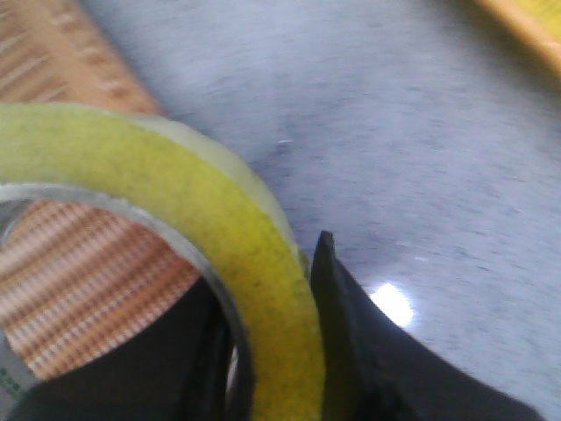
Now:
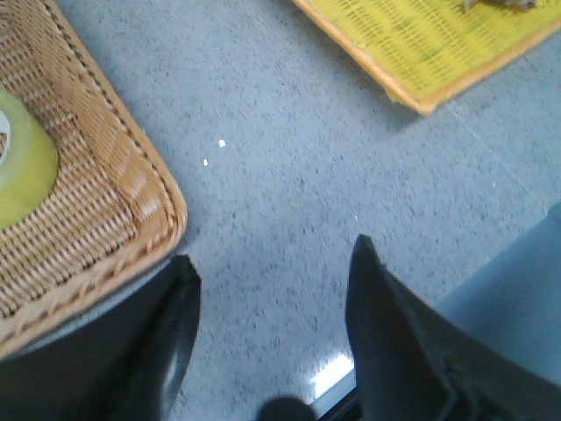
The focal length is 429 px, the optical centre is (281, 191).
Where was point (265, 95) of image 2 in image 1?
[389, 119]
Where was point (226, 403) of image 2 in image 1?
out of view
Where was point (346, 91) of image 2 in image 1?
[510, 108]
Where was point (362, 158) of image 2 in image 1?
[538, 215]
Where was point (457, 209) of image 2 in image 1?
out of view
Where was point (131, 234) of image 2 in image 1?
hidden
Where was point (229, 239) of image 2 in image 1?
hidden
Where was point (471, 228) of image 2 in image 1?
out of view
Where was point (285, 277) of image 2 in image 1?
hidden
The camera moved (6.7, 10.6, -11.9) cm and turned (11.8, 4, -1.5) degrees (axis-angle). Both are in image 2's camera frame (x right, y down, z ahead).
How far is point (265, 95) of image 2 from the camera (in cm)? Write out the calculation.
Match in image 1: (389, 119)
Lens distortion: small
Corrected for the turn = (389, 119) rotated by (-11.8, -4, 1.5) degrees = (357, 211)
Shift in y = 211 - 95 = 116 px
Pixels from centre = 211 - 191 = 20 px
Depth = (focal length × move down - pixels from centre × move ahead) / shift = (429 × 10.6 - 20 × (-11.9)) / 116 = (4547.4 - (-238)) / 116 = 4785.4 / 116 = 41.3 cm
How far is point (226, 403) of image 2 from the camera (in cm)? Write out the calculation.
Match in image 1: out of view, so can't triangulate
Depth ≈ 31.5 cm
